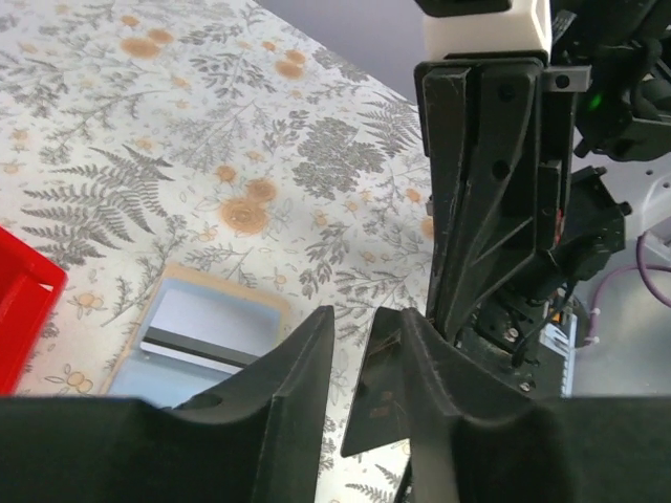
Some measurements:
nearest to cam (pixel (436, 322)|pixel (215, 112))	pixel (436, 322)
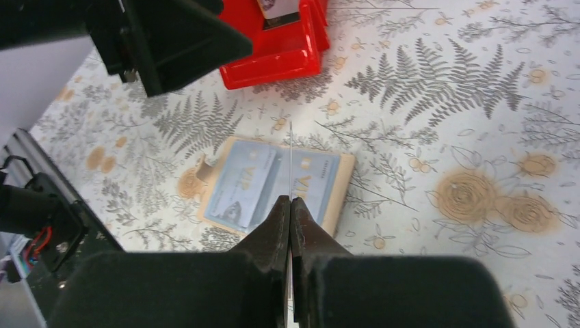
nearest to cam (pixel (152, 171)|pixel (565, 15))	pixel (565, 15)
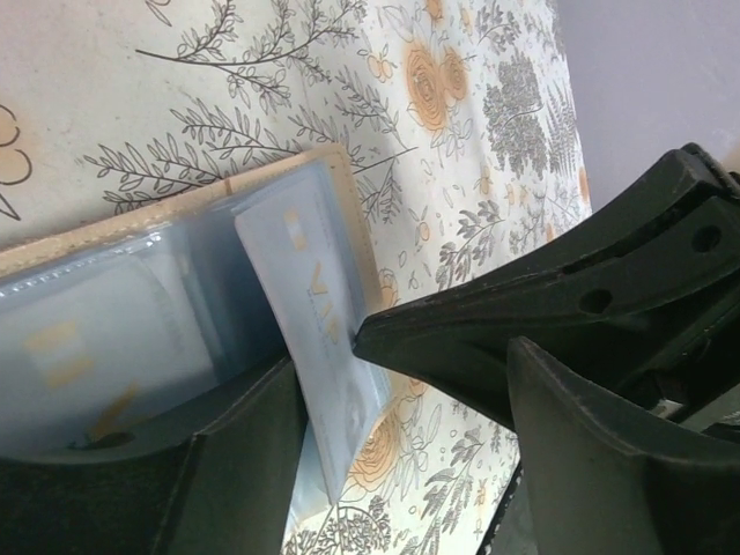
nearest to cam (pixel (522, 311)|pixel (282, 525))	pixel (282, 525)
